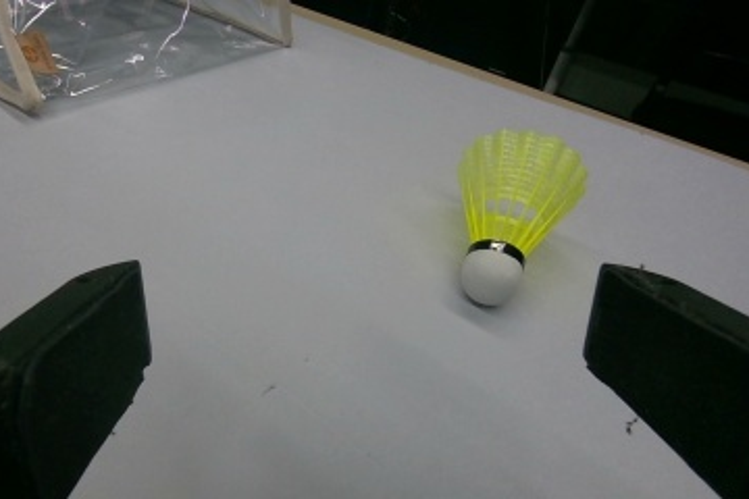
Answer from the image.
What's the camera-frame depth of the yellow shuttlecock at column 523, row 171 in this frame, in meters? 0.214m.
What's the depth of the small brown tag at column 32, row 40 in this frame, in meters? 0.296m.
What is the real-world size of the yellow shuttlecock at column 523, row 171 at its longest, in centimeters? 7.1cm.
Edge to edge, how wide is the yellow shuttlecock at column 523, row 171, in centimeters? 5.0cm.
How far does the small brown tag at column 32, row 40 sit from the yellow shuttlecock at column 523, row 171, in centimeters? 31.6cm.
